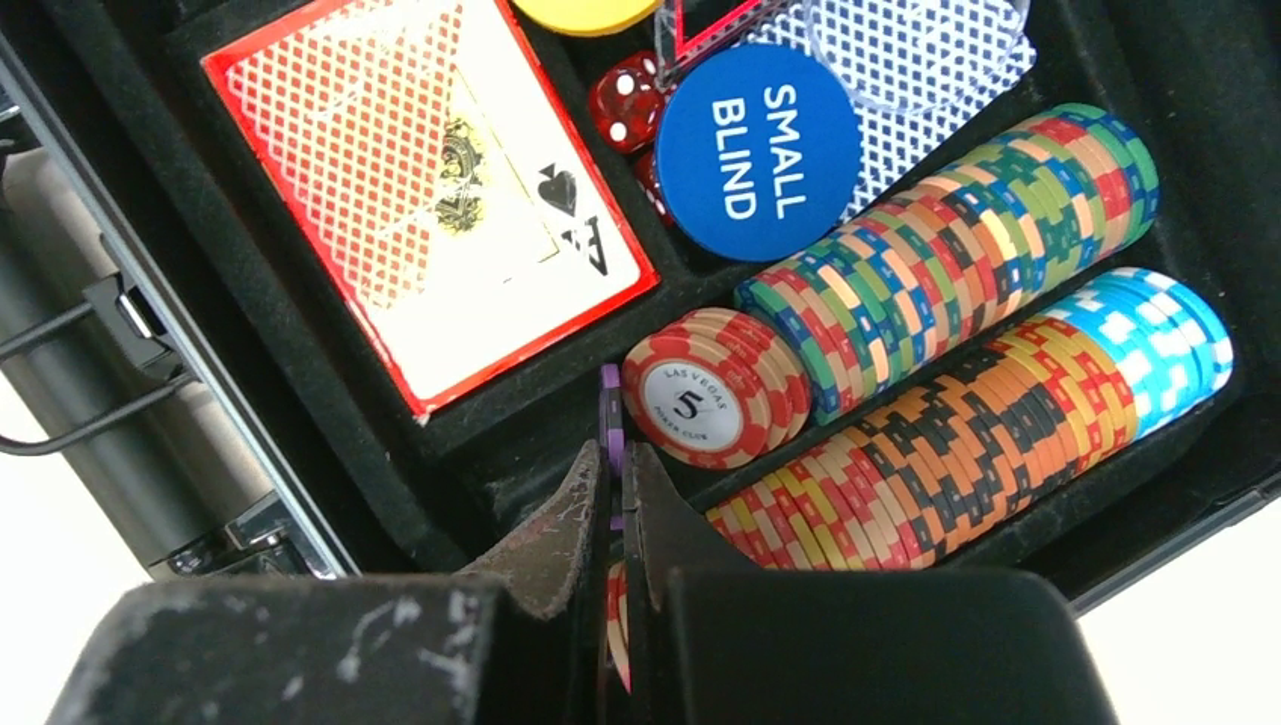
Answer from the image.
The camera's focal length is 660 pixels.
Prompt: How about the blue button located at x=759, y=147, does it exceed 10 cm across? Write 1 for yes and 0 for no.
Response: 0

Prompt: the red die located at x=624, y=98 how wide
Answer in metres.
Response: about 0.017 m

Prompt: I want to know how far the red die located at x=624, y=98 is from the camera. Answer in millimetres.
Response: about 150 mm

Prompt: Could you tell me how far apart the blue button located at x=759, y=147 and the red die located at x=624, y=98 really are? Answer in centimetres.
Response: about 3.3 cm

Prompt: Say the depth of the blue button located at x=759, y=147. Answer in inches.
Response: about 5.9 in

